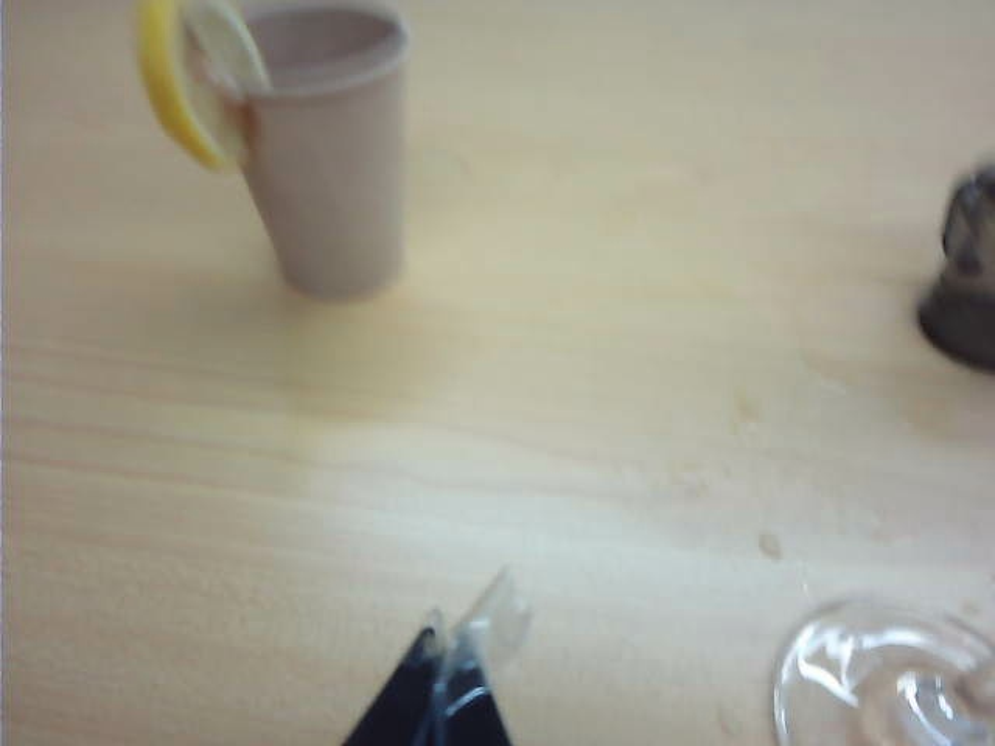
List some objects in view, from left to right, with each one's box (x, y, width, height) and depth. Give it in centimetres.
- lemon slice: [138, 0, 133, 171]; 21.4 cm
- pink cup: [244, 0, 165, 298]; 24.7 cm

